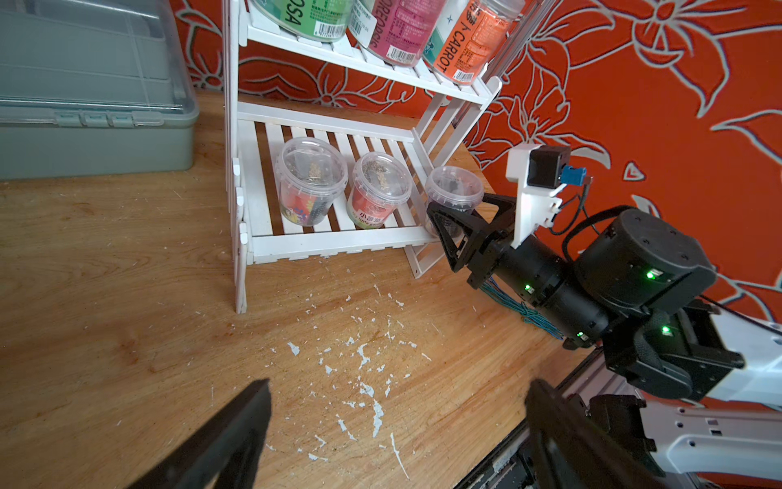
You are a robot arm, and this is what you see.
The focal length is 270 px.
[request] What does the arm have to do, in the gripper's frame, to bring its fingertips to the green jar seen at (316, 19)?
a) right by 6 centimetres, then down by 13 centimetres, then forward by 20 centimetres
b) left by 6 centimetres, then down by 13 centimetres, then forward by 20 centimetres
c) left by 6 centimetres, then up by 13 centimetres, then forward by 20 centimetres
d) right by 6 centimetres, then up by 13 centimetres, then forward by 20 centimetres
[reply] c) left by 6 centimetres, then up by 13 centimetres, then forward by 20 centimetres
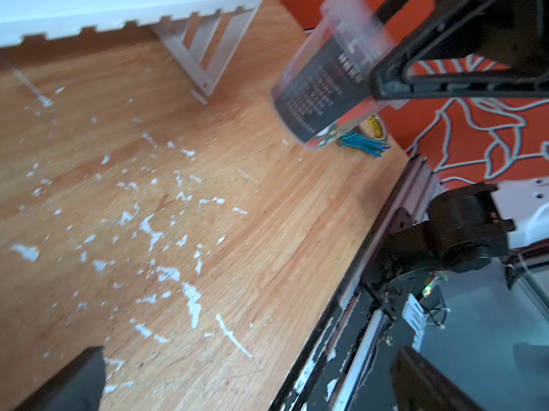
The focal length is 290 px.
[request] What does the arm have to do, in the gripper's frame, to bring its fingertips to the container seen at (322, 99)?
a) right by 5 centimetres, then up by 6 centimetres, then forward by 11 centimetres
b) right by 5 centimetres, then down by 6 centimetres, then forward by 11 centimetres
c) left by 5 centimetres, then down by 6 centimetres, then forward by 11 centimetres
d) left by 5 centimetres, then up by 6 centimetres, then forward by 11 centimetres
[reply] a) right by 5 centimetres, then up by 6 centimetres, then forward by 11 centimetres
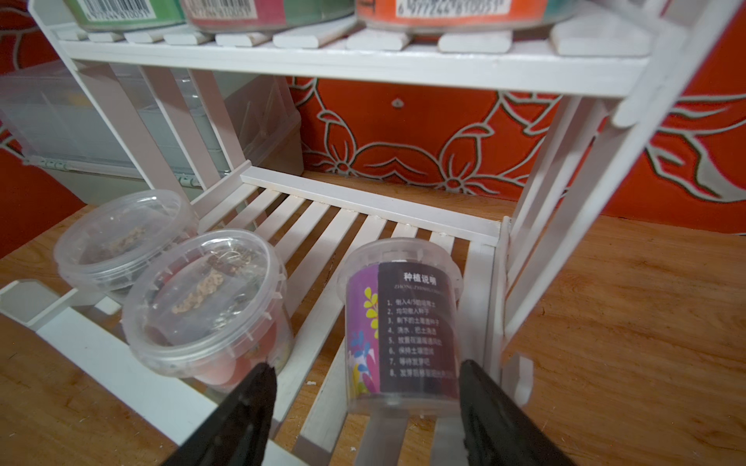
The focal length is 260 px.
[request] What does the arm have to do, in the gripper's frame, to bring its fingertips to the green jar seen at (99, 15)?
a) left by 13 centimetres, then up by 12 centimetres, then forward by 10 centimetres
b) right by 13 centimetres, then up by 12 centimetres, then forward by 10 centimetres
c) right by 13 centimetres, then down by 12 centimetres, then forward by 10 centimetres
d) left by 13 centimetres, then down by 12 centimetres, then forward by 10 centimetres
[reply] a) left by 13 centimetres, then up by 12 centimetres, then forward by 10 centimetres
